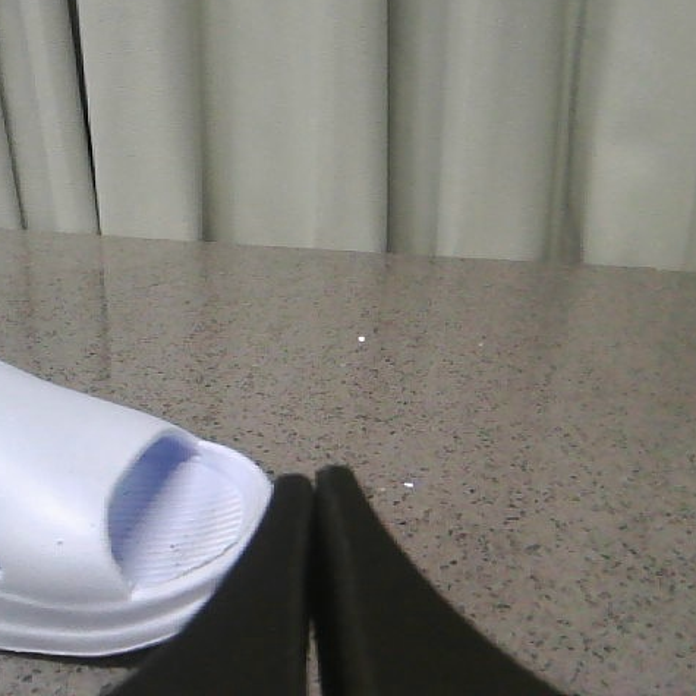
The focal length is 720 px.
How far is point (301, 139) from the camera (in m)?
0.627
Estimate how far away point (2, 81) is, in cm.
64.3
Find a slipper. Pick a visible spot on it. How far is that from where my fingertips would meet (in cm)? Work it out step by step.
Where the fingertips would meet: pixel (320, 523), depth ≈ 11.7 cm
Slipper: pixel (25, 513), depth ≈ 20.7 cm
Forward = object depth - fingertip depth = 20.7 - 11.7 = 9.0 cm
Right of the fingertips ≈ -8.4 cm
Down from the fingertips ≈ 2.1 cm
Distance = √(forward² + right² + down²) = √(9.0² + (-8.4)² + 2.1²) = 12.5 cm
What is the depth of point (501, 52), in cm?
57.5
